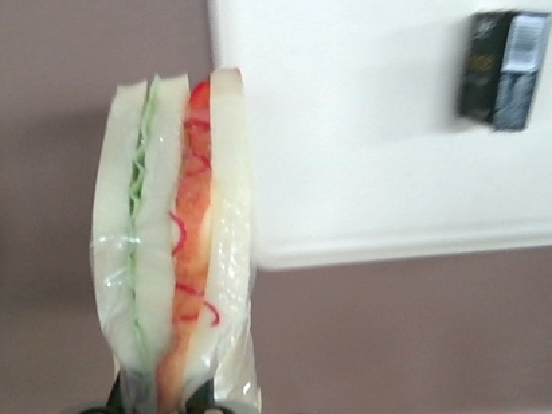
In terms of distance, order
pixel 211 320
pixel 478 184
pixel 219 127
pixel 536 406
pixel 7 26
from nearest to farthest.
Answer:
pixel 211 320, pixel 219 127, pixel 7 26, pixel 478 184, pixel 536 406

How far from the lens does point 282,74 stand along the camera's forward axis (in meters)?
0.360

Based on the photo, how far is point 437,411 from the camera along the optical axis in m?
0.469

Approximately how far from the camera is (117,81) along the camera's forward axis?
1.154 ft

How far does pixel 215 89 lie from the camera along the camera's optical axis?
16.2 cm

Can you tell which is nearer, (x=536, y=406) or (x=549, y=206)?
(x=549, y=206)

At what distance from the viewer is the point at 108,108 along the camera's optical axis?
0.357 m

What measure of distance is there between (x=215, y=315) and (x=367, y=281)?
1.001ft

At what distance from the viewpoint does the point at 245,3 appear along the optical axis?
34.2 centimetres

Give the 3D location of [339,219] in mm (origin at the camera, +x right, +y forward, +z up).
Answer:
(47, 400, -9)

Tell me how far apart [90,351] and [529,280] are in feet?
1.175

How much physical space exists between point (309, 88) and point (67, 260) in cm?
22.2

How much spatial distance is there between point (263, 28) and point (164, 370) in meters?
0.276

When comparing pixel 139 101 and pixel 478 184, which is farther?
pixel 478 184

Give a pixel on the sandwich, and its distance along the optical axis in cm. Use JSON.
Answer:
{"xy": [175, 230], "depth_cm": 13.5}

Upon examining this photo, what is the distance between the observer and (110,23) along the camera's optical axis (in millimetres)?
339

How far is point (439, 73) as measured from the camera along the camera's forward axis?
0.371 meters

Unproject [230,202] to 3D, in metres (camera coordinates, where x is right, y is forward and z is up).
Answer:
(-0.012, 0.141, 0.001)
